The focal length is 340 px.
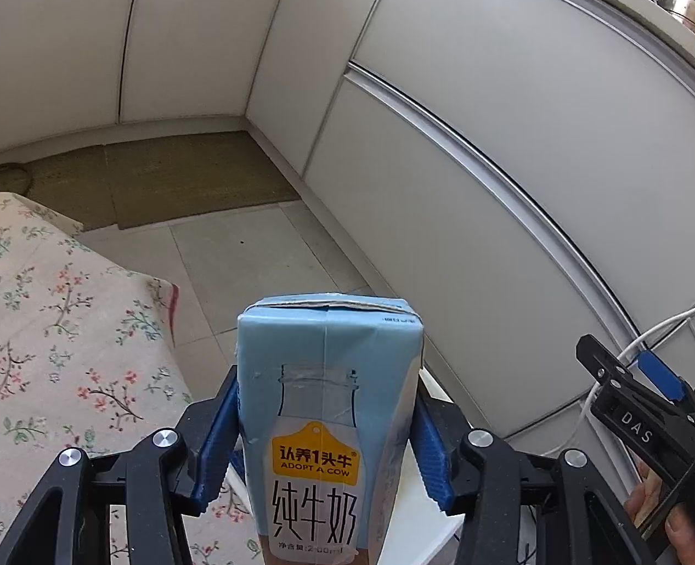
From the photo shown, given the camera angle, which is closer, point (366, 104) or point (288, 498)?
point (288, 498)

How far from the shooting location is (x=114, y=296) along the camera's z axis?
259 millimetres

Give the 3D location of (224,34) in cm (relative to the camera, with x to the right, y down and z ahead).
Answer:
(-31.9, -67.8, 69.0)

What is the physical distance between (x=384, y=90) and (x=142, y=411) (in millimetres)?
613

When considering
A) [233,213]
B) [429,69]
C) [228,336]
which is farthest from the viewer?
[233,213]

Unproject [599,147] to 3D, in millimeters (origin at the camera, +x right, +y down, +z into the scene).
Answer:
(326, -173, 317)

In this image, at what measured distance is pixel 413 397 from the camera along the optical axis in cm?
9.4

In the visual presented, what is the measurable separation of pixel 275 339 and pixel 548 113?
0.469 meters

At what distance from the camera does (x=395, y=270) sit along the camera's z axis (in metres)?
0.653

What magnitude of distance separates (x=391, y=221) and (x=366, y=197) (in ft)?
0.261

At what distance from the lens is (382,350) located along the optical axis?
0.087 meters

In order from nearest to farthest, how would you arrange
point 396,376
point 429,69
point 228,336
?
point 396,376, point 429,69, point 228,336

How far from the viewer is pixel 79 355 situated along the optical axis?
0.687ft

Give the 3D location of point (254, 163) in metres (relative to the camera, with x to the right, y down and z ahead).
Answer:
(-0.273, -0.357, 0.937)

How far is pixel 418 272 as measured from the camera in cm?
60.9

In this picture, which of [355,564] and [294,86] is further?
[294,86]

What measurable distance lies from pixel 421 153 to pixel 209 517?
0.569 meters

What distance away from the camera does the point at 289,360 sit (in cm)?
8.8

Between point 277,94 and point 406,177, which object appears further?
point 277,94

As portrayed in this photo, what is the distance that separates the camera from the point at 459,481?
0.069 metres

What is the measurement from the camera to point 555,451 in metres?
0.415

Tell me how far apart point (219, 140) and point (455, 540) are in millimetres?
1190

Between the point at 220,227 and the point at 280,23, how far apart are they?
595 millimetres
